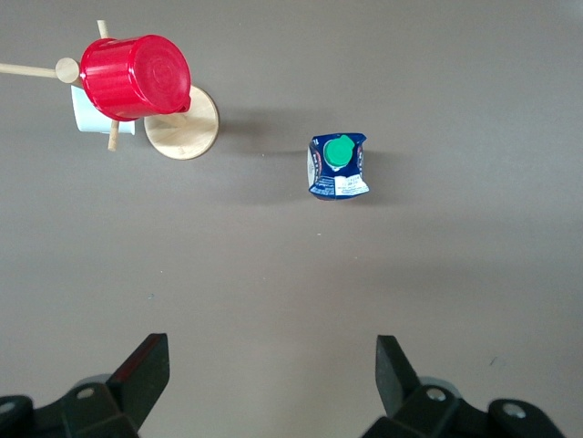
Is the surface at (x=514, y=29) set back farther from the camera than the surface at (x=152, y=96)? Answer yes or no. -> Yes
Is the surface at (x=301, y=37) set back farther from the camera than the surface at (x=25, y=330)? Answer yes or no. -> No
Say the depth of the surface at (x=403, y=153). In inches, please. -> 23.1 inches.
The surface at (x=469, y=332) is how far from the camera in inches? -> Estimated at 24.4 inches.
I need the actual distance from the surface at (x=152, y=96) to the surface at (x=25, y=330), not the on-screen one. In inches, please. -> Just about 23.9 inches.
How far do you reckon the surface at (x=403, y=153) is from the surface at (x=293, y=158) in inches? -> Looks like 7.2 inches.
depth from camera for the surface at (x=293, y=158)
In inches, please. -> The camera is 23.5 inches from the surface at (x=293, y=158).
